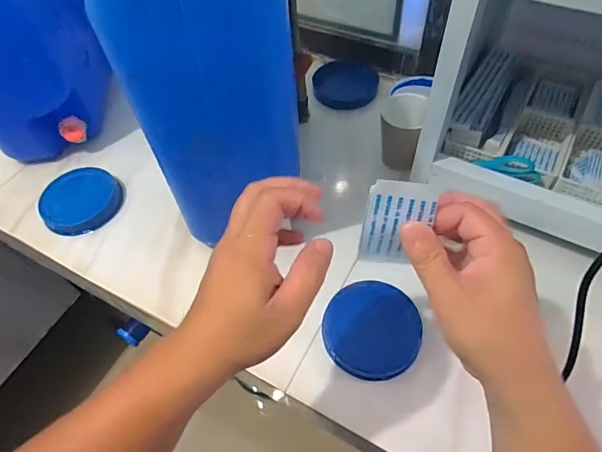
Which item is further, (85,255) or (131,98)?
(85,255)

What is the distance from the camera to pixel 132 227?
0.655 metres

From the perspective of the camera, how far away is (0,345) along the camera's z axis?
1.066 metres

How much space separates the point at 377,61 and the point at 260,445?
1.369m

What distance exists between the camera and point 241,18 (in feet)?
1.119

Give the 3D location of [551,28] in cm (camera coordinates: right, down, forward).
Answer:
(41.4, -32.7, 69.3)

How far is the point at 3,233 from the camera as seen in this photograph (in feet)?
2.218

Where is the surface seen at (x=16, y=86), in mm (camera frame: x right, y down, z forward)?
(-438, -214, 646)

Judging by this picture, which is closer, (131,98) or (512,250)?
(512,250)

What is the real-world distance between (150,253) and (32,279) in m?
0.646

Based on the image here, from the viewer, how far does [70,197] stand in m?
0.662

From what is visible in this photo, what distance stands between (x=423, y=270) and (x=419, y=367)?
239 millimetres

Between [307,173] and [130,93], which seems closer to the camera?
[130,93]

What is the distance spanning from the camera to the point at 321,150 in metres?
0.755

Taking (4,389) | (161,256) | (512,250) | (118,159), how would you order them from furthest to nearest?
(4,389) → (118,159) → (161,256) → (512,250)

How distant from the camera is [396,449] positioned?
464 millimetres

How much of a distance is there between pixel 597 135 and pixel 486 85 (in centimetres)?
16.7

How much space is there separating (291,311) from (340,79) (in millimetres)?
621

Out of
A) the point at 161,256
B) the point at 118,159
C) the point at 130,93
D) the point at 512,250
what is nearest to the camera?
the point at 512,250

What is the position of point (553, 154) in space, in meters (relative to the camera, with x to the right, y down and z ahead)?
(0.363, -0.103, 0.603)

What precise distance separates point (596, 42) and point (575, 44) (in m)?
0.028

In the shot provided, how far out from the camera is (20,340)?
1.101 metres

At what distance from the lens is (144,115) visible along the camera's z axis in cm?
41.9
